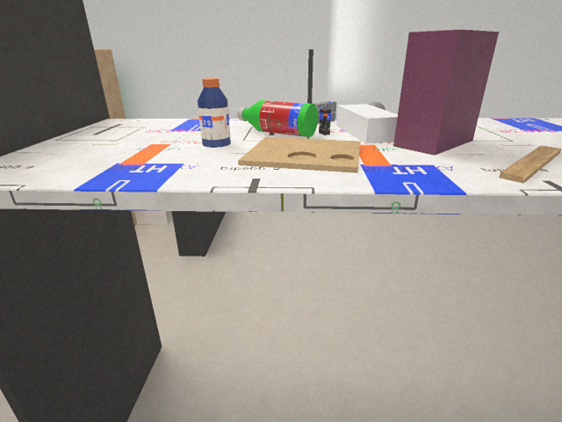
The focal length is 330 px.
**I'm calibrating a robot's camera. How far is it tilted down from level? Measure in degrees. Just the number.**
26

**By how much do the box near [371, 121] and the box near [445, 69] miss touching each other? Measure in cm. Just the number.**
1.2

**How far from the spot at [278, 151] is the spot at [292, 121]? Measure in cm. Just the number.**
13.3

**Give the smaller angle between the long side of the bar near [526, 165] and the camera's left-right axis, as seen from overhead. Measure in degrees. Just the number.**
42

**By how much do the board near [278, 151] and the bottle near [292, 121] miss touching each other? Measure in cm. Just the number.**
2.7

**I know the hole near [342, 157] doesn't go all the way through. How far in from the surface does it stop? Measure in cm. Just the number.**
0.7

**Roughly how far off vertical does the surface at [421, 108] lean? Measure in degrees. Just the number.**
0

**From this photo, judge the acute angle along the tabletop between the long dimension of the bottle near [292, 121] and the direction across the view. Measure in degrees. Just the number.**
30

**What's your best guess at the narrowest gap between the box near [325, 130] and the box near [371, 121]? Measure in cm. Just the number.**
4.4

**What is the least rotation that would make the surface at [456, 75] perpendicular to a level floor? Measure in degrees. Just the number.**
0

